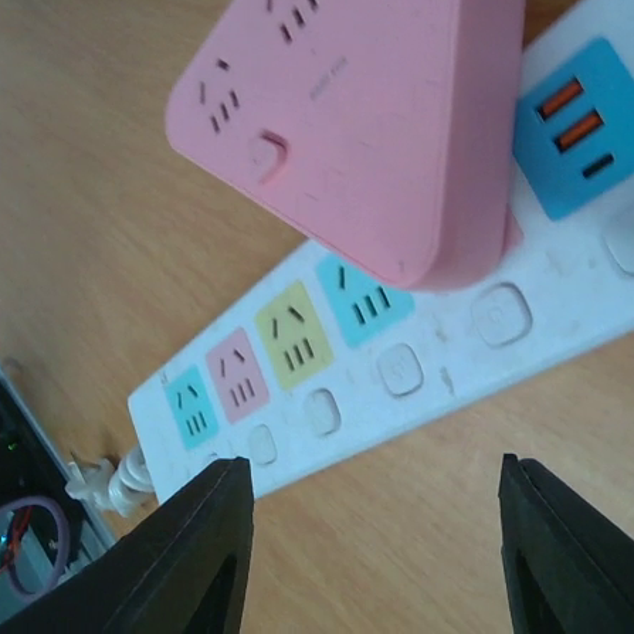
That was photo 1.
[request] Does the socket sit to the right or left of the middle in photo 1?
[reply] Right
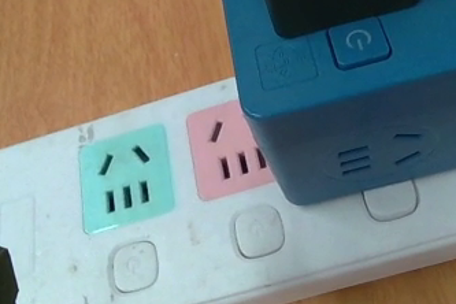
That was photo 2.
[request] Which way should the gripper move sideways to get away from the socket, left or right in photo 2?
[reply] Right
